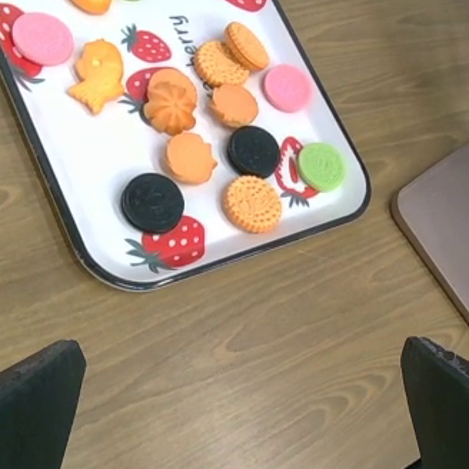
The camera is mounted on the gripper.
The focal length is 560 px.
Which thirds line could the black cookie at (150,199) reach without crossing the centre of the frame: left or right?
left
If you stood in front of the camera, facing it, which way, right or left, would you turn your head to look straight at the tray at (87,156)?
right
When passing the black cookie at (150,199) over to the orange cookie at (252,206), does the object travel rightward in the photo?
yes
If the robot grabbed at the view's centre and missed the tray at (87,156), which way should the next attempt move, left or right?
left
